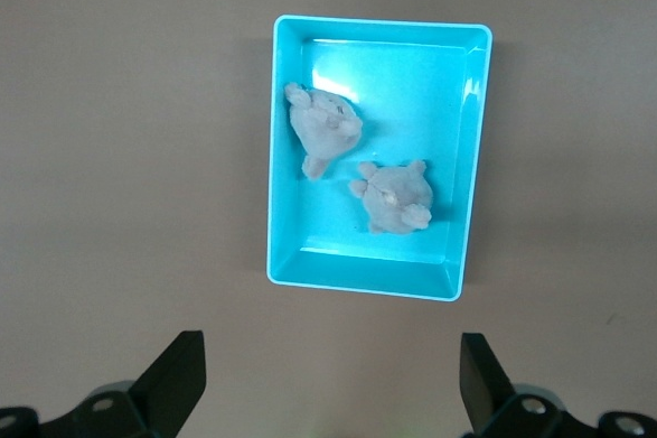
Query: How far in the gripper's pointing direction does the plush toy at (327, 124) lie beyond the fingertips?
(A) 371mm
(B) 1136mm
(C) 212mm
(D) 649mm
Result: A
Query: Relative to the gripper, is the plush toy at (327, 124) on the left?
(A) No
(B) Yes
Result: B
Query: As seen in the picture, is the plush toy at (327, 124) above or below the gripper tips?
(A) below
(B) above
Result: B
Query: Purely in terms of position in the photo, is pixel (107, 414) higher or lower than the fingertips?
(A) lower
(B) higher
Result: A
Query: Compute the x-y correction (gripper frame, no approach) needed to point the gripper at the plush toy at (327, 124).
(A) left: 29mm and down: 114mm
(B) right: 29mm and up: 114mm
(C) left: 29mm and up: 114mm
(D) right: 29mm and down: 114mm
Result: C
